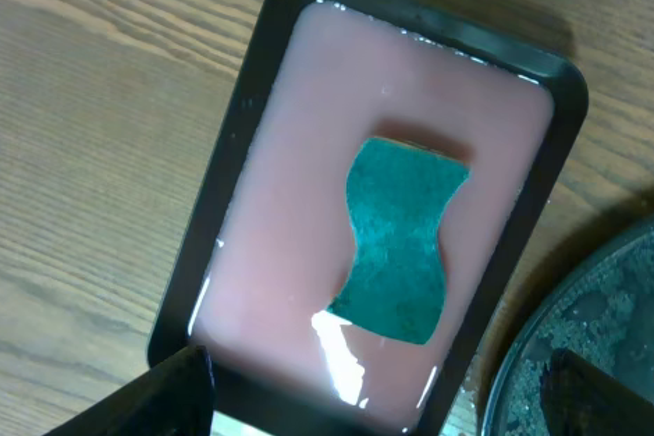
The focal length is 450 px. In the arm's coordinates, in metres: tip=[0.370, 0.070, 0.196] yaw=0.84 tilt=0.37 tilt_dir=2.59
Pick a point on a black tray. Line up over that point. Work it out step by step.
Black tray: at (260, 406)
Where the gripper would land: (396, 241)
Error right in the image ≈ -0.088 m
Error up in the image ≈ -0.114 m
Image right, in the arm's axes = (cos(yaw), sin(yaw)) = (cos(0.84), sin(0.84)) = (0.667, 0.745)
Image up, in the arm's axes = (-sin(yaw), cos(yaw)) = (-0.745, 0.667)
Move = error right × image right + error up × image up = -0.088 × (0.667, 0.745) + (-0.114) × (-0.745, 0.667) = (0.026, -0.142) m
New position = tip + move = (0.370, 0.070) + (0.026, -0.142) = (0.396, -0.072) m
Length of the move = √(0.026² + (-0.142)²) = 0.144 m
Lined up before moving (within 0.02 m)? 0.144 ≥ 0.02, so no
